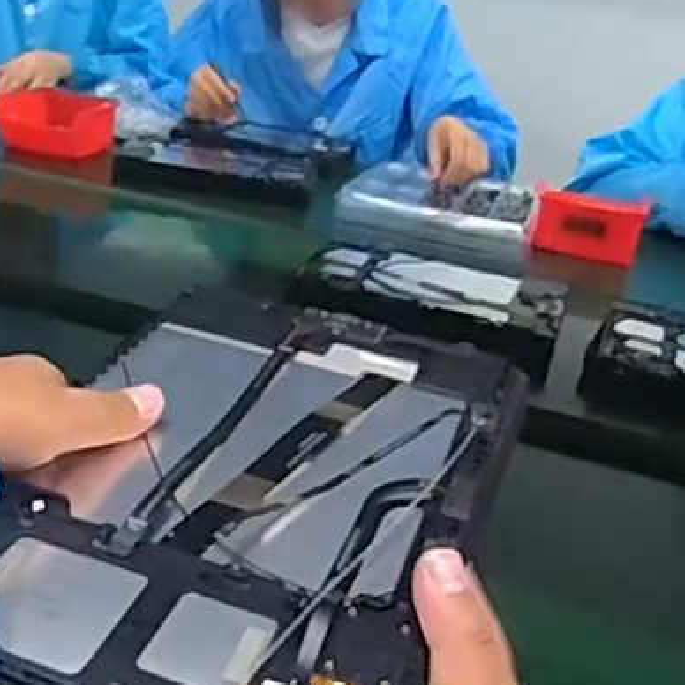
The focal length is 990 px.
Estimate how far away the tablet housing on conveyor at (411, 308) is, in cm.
92.6
